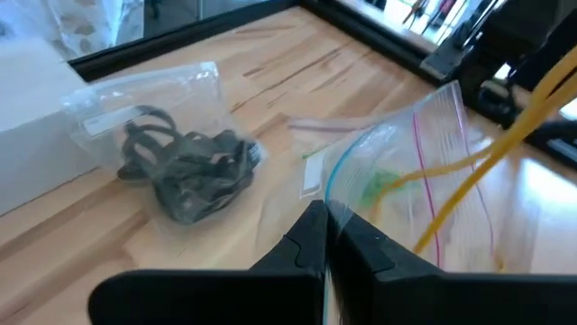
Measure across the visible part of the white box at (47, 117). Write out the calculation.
Physical span ~ 13.0 cm
Edges: (47, 44), (47, 190)
Span in the image = 190 - 44 = 146 px
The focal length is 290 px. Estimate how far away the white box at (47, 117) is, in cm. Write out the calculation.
Distance from the camera = focal length * physical span / span in the image = 290 * 13.0 / 146 = 25.8 cm
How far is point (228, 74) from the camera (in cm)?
42.1
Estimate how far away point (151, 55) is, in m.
0.40
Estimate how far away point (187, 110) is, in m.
0.30
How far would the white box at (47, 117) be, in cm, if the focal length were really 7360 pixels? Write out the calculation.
Distance from the camera = focal length * physical span / span in the image = 7360 * 13.0 / 146 = 655.3 cm
